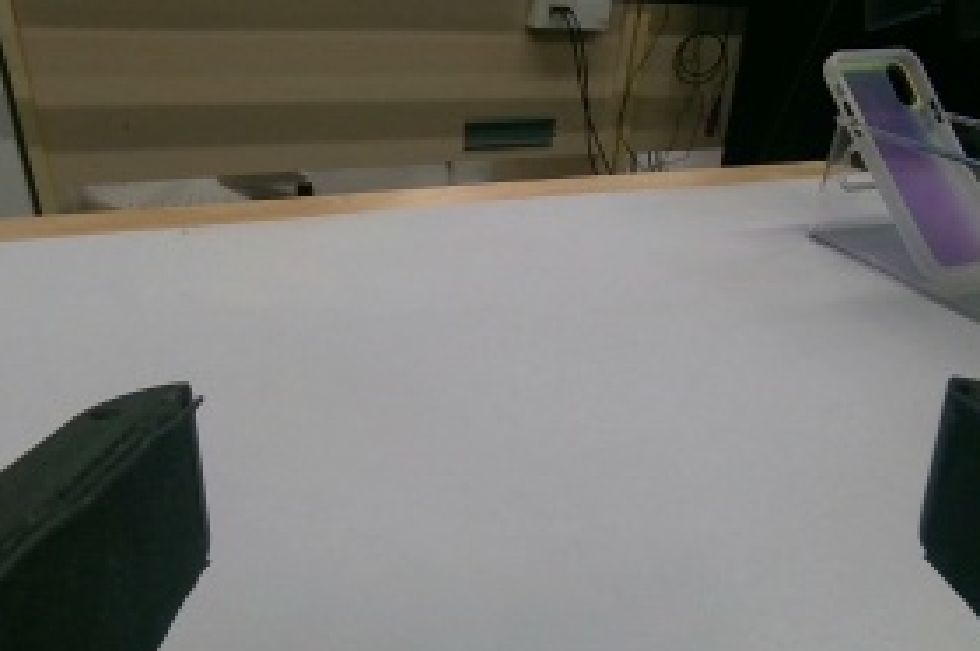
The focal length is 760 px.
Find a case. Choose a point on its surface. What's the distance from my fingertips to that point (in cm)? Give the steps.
Where the fingertips would meet: at (549, 414), depth ~ 11.4 cm
Case: at (918, 162), depth ~ 43.2 cm
Forward = object depth - fingertip depth = 43.2 - 11.4 = 31.8 cm
Right of the fingertips ~ 23.9 cm
Down from the fingertips ~ -12.3 cm
Distance = sqrt(forward**2 + right**2 + down**2) = sqrt(31.8**2 + 23.9**2 + (-12.3)**2) = 41.6 cm
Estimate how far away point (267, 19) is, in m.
1.322
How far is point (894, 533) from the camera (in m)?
0.235
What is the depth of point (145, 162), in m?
1.366
